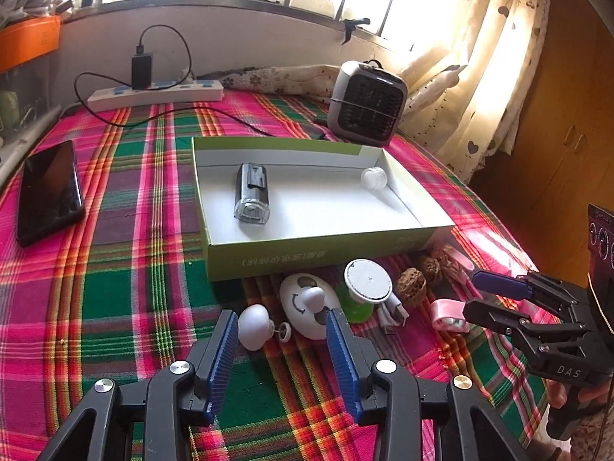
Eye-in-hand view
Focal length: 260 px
Distance of the black flashlight from the lens? No need to be exact.
208 millimetres
Distance of the small white jar from the lens? No need to be exact.
281 millimetres
Distance of the green box from the lens? No need to be exact.
184 millimetres
Distance of the curtain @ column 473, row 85 from the lens? No need to be exact.
541 millimetres
Distance of the white knob from the lens? No need to be exact.
134 millimetres
Distance of the white oval gadget from the lens? No need to be exact.
150 millimetres
Is the breadth of the black flashlight smaller than 40 millimetres? Write 1 for yes and 0 for no.
1
